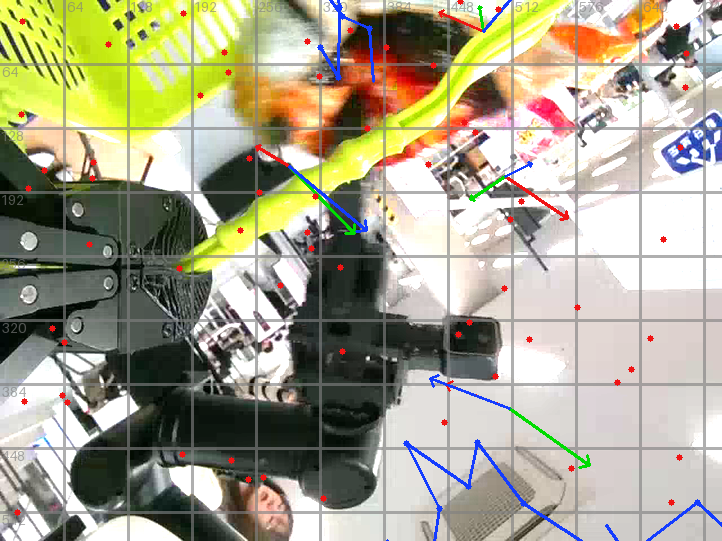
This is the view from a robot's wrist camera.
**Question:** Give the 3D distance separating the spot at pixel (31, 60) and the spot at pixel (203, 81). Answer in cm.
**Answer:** 13.7 centimetres

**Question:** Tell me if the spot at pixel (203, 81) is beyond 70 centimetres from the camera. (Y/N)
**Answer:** N

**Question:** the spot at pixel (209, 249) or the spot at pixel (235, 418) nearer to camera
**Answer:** The spot at pixel (209, 249)

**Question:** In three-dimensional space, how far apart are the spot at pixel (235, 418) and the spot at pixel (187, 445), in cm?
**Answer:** 5.4 centimetres

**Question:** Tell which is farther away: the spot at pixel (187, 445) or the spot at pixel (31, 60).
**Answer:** The spot at pixel (187, 445)

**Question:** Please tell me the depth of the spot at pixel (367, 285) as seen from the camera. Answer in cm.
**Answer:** 32.2 centimetres

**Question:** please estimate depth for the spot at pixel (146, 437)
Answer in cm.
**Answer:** 44.2 centimetres

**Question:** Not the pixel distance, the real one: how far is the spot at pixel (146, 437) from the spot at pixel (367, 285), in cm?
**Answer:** 29.7 centimetres

